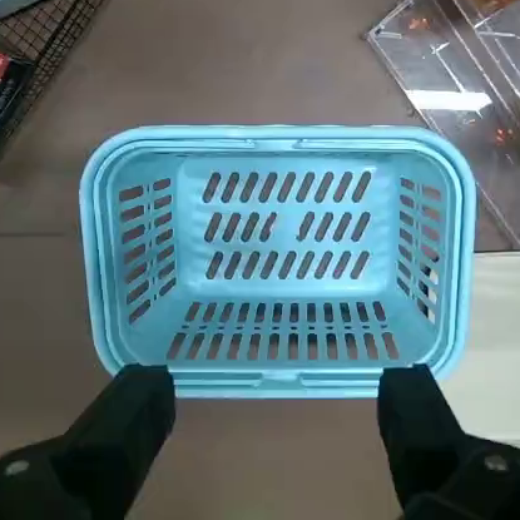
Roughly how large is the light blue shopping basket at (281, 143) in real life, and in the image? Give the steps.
Actual size ≈ 32.1 cm
Opposite edges: (84, 262), (473, 262)
Apparent size = 473 − 84 = 389 px
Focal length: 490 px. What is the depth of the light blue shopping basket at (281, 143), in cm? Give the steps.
Distance from the camera = focal length × actual size ÷ apparent size = 490 × 32.1 ÷ 389 = 40.4 cm
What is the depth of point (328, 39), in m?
0.538
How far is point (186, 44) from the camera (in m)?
0.538
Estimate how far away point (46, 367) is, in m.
0.613
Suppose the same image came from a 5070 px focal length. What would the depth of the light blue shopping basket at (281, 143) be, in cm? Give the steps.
Distance from the camera = focal length × actual size ÷ apparent size = 5070 × 32.1 ÷ 389 = 418.4 cm
